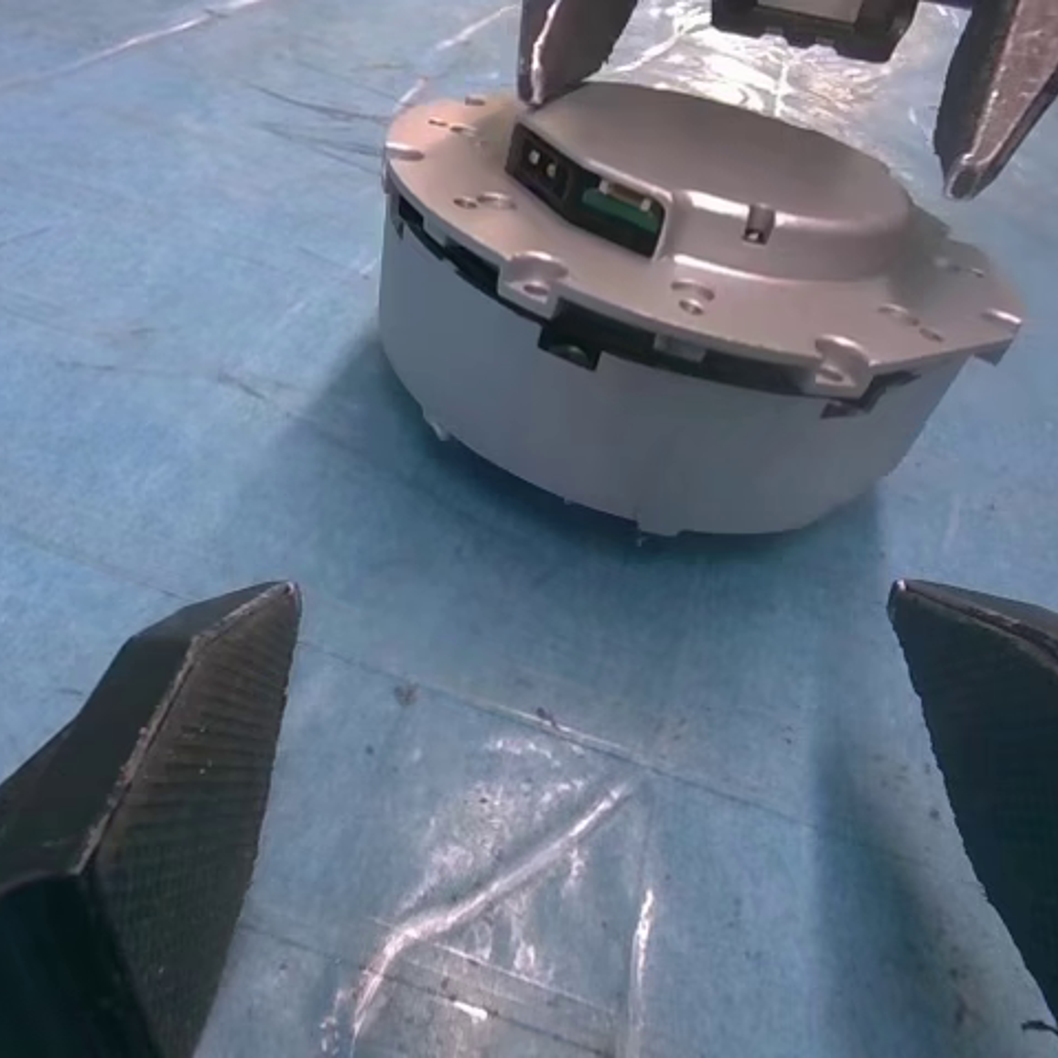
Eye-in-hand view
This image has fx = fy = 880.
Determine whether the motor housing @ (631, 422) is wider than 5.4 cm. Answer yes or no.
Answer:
yes
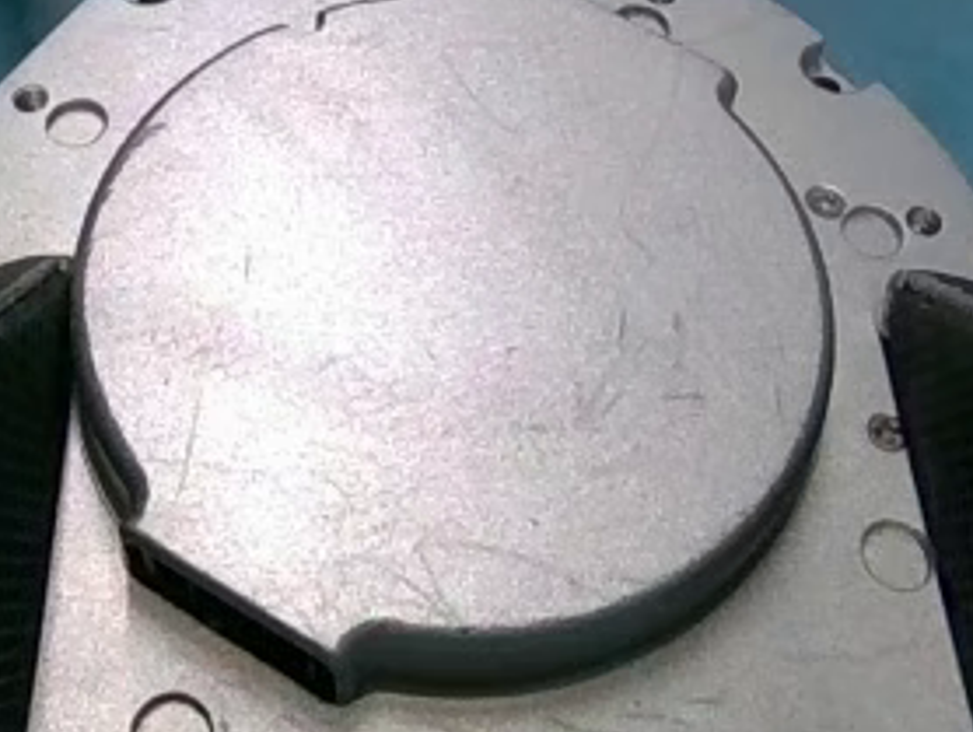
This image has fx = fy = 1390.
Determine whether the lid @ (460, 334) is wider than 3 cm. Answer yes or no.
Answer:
yes
